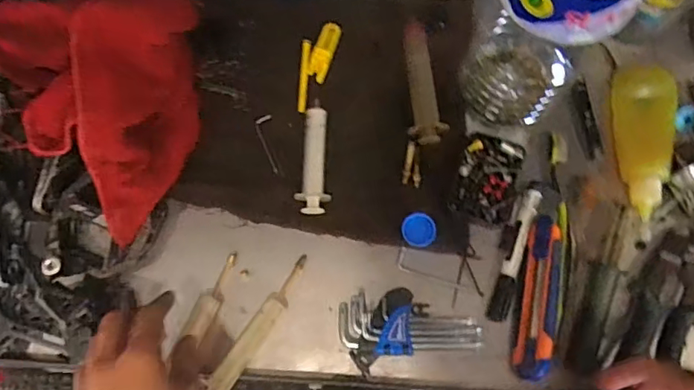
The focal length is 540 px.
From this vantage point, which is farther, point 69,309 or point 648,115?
point 648,115

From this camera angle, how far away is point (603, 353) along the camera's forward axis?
1.617 ft

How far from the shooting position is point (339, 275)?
0.53 m

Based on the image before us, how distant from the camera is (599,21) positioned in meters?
0.35

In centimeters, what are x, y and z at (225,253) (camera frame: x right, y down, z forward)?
(-12.1, 5.8, 53.8)

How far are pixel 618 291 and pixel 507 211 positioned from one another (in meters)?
0.12

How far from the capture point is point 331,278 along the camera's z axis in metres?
0.53

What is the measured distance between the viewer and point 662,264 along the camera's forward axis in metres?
0.50

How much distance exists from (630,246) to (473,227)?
0.480 feet

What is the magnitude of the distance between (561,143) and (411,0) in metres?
0.22

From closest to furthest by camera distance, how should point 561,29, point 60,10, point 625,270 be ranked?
point 561,29, point 60,10, point 625,270

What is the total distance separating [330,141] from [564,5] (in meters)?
0.27

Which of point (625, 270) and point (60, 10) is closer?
point (60, 10)

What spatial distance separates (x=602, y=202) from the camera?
527 millimetres

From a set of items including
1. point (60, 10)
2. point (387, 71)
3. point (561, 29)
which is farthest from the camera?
point (387, 71)

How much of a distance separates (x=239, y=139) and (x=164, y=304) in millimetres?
190

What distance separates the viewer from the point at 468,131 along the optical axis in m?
0.56

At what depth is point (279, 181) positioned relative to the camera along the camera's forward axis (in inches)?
21.72

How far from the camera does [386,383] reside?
1.670 ft

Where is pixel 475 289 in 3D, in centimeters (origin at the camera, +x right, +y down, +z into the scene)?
(12.3, 9.0, 51.8)

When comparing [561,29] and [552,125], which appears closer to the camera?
[561,29]

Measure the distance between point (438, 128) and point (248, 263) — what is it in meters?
0.23

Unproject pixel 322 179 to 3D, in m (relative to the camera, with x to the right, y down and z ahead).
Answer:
(-0.025, -0.015, 0.541)
